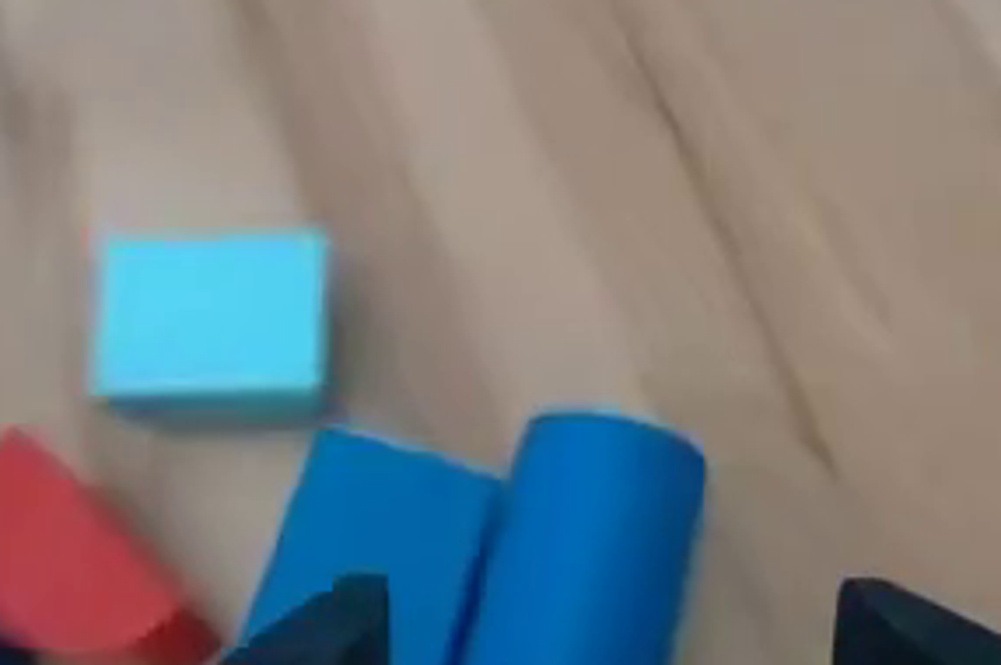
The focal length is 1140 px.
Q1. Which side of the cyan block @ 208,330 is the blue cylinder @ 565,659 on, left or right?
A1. right

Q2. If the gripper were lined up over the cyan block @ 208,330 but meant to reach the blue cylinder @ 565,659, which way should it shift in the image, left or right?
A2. right

